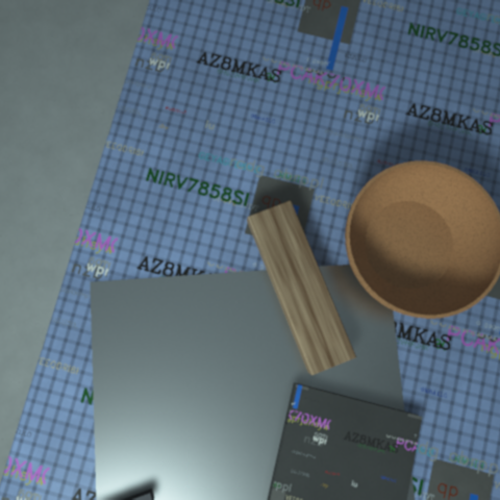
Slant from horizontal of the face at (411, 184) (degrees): 47 deg
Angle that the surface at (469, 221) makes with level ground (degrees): 48 deg
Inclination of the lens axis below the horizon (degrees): 81 deg
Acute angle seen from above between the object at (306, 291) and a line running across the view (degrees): 68 deg
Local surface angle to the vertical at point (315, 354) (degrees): 90 deg
